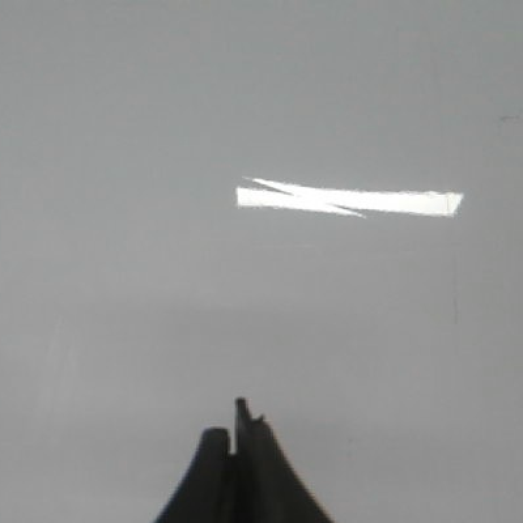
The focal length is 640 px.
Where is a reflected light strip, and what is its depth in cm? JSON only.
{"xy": [281, 195], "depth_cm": 32.8}
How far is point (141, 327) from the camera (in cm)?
34.2
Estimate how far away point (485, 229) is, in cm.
31.7
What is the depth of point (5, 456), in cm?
35.7
